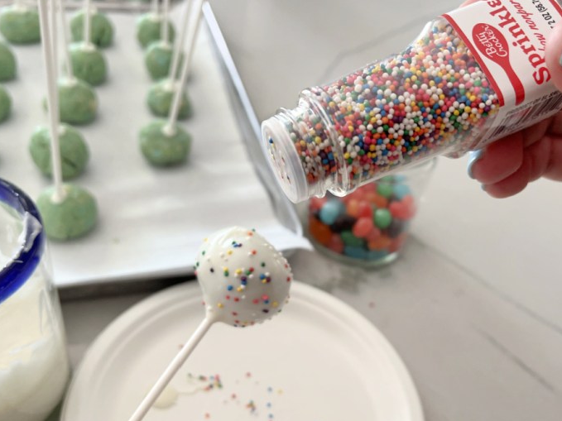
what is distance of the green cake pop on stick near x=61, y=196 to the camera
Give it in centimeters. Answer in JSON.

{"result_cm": 49.7}

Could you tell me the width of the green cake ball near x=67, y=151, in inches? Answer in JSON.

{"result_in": 1.3}

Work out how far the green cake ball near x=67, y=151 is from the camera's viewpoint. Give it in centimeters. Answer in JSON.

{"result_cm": 53.2}

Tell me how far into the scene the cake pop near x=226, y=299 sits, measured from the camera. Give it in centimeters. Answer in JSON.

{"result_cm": 37.0}

